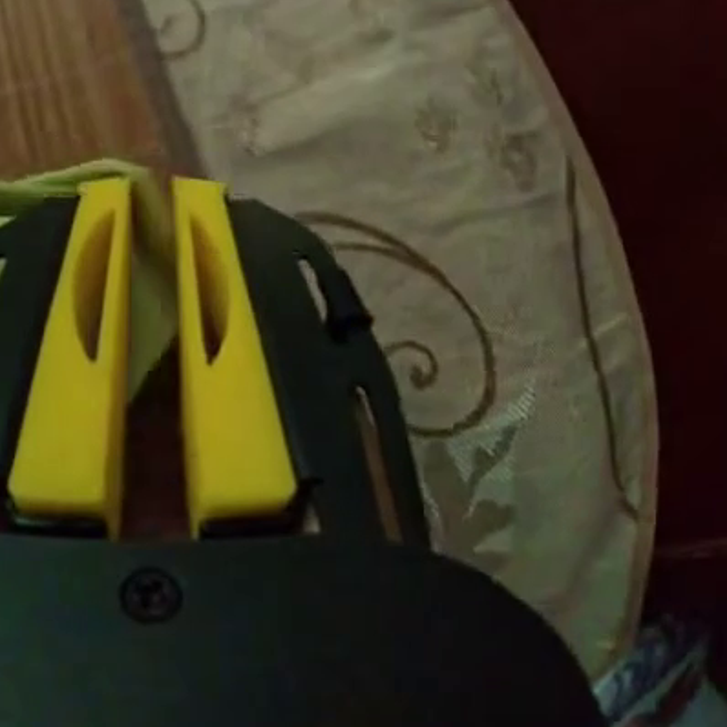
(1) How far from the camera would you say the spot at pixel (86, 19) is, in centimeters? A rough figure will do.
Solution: 19 cm from the camera.
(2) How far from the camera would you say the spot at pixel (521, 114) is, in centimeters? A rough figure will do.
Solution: 23 cm from the camera.
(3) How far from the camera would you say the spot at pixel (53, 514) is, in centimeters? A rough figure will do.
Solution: 6 cm from the camera.
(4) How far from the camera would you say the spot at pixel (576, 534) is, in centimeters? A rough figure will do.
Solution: 26 cm from the camera.
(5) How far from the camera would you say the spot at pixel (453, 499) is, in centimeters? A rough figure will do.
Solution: 25 cm from the camera.
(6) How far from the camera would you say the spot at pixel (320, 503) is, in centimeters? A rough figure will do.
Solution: 7 cm from the camera.
